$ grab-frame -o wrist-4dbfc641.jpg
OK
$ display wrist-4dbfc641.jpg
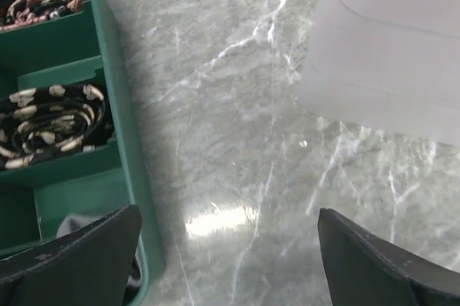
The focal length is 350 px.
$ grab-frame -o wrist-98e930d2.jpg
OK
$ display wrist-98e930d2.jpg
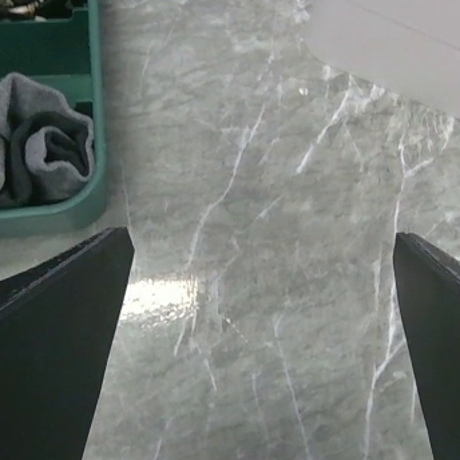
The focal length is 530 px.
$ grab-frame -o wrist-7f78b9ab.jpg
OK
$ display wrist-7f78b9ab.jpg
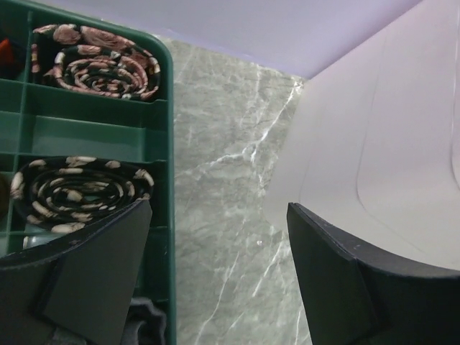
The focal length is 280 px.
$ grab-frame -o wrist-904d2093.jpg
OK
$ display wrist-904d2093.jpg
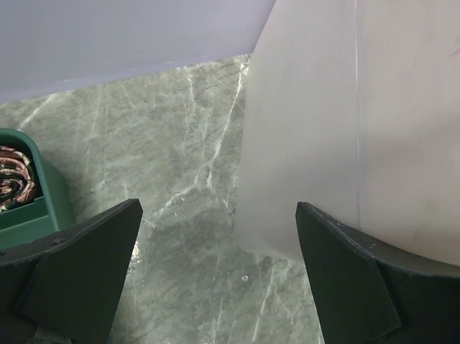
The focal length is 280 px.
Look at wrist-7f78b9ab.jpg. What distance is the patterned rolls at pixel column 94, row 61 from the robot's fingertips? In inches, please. 8.6in
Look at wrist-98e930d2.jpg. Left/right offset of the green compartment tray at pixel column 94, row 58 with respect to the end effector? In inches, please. 4.0in to the left
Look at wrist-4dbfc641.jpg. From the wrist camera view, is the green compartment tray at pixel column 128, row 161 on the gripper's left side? yep
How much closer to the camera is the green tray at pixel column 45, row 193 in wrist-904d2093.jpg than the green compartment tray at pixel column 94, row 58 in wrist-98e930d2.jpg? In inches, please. 2.7in
